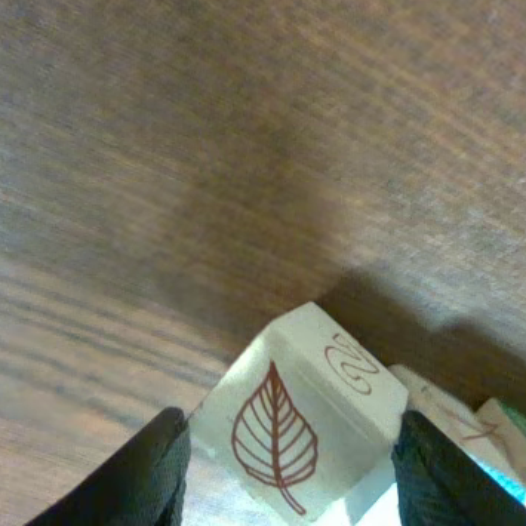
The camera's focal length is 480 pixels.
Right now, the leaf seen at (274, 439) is 5 mm from the gripper tips.
